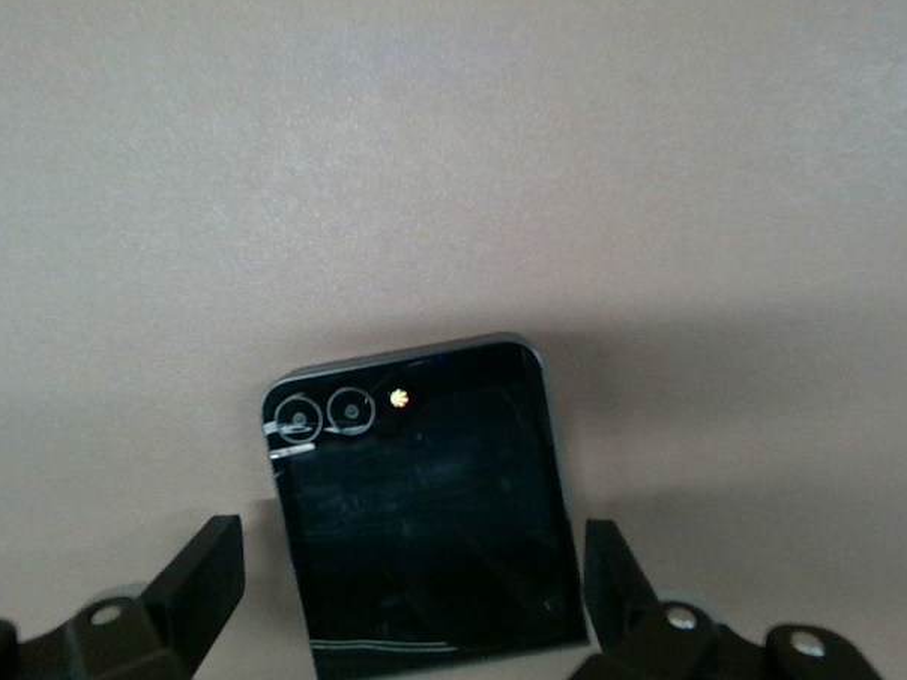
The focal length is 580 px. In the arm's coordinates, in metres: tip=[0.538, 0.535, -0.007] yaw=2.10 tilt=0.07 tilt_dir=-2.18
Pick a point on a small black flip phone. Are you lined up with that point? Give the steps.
Small black flip phone: pixel (421, 506)
Spot straight below the gripper: (419, 533)
Offset right in the picture ~ 0.003 m
Offset up in the picture ~ 0.017 m
Picture right, in the arm's axes = (cos(yaw), sin(yaw)) = (cos(2.10), sin(2.10)) = (-0.505, 0.863)
Picture up, in the arm's axes = (-sin(yaw), cos(yaw)) = (-0.863, -0.505)
Move = offset right * picture right + offset up * picture up = 0.003 * (-0.505, 0.863) + 0.017 * (-0.863, -0.505) = (-0.016, -0.006) m
Target = tip + move = (0.538, 0.535) + (-0.016, -0.006) = (0.522, 0.529) m
Length of the move = sqrt((-0.016)**2 + (-0.006)**2) = 0.017 m
Lined up (within 0.02 m)? 0.017 < 0.02, so yes
